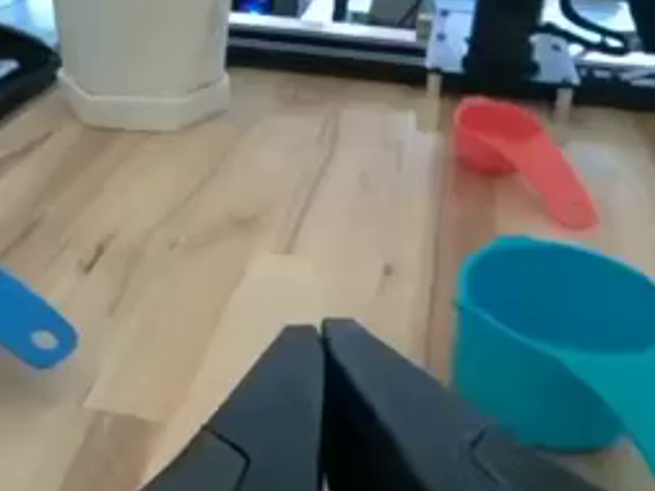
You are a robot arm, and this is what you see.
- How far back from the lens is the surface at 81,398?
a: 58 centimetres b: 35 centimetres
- b
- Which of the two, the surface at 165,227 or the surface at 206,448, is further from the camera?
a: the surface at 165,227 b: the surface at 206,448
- a
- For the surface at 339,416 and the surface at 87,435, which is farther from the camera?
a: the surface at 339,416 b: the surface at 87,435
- b
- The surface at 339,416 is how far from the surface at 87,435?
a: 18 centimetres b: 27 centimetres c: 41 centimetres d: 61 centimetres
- b
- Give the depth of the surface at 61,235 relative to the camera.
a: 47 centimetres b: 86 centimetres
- a
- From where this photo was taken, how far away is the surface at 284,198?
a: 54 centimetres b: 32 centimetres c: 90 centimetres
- a
